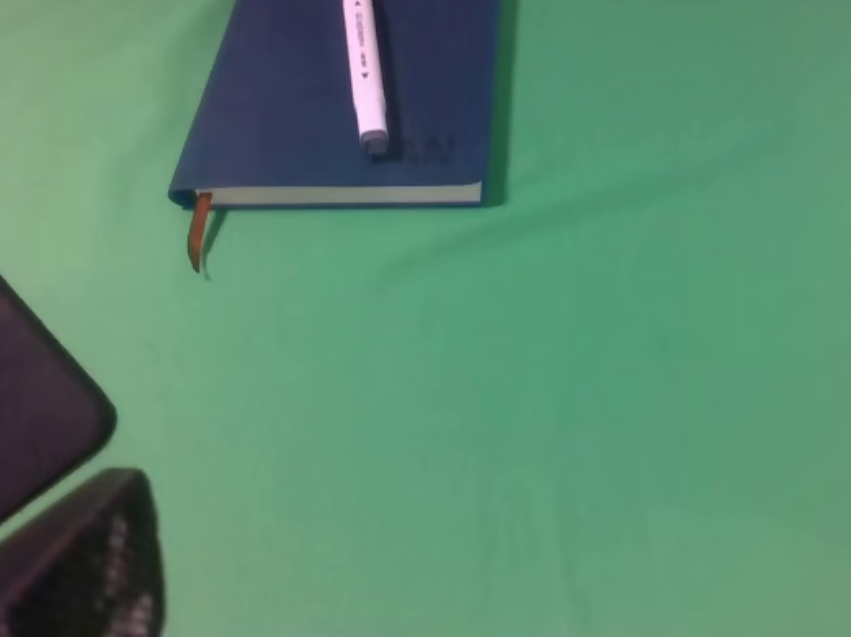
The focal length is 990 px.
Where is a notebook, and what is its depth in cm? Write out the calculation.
Pixel: (271, 139)
Edge pixels: (213, 69), (494, 69)
Size in the image = 494 - 213 = 281 px
Physical size ≈ 15.6 cm
Distance from the camera = focal length × physical size / size in the image = 990 × 15.6 / 281 = 55.0 cm
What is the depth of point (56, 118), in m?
0.557
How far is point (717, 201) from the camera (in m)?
0.487
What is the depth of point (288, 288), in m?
0.468
